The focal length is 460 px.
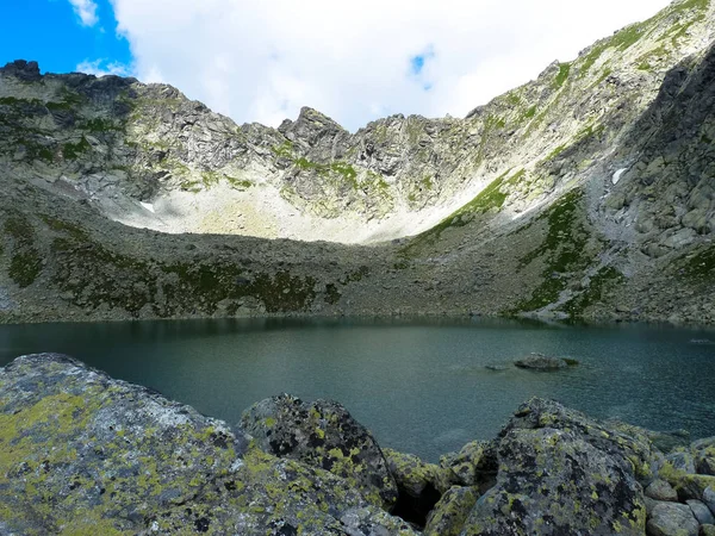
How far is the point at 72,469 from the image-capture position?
21.1ft

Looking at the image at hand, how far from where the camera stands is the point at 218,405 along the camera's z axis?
133ft

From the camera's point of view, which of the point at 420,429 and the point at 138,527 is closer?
the point at 138,527

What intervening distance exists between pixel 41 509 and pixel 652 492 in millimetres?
12081

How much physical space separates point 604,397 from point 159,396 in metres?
44.7

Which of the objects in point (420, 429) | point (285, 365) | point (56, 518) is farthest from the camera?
point (285, 365)

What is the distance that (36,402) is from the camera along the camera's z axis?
7.32 m

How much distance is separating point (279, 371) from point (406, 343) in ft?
91.5

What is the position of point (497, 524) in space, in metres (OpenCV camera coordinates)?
(2.57, 4.72, 8.41)

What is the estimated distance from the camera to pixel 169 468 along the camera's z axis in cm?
676

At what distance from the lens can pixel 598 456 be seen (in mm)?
9445

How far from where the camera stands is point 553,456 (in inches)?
371

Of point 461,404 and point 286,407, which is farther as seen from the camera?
point 461,404

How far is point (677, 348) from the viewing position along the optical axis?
63219 millimetres

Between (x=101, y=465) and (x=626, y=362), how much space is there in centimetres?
6321

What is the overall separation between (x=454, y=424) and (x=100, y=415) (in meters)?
32.3

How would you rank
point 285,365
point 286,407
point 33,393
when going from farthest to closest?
point 285,365 → point 286,407 → point 33,393

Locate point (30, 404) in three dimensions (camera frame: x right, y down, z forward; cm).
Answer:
(-520, 217, 727)

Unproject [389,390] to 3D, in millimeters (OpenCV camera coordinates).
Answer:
(3234, 12508, 46875)

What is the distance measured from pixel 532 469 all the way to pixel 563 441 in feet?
3.10

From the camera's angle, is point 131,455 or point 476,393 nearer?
point 131,455

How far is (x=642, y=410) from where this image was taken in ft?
127

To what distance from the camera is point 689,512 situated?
377 inches
